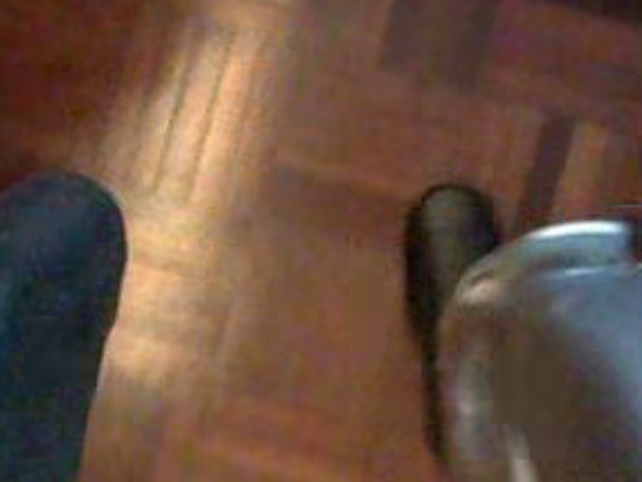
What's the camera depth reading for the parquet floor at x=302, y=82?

63.2 cm

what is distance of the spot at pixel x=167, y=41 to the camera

63.6 cm

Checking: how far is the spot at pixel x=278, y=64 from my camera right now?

63.2 cm

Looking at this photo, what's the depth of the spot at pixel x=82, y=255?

8.6 cm

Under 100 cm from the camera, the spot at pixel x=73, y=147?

yes

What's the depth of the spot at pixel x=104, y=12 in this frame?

63.7 cm

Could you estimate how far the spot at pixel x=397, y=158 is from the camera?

63.4 cm

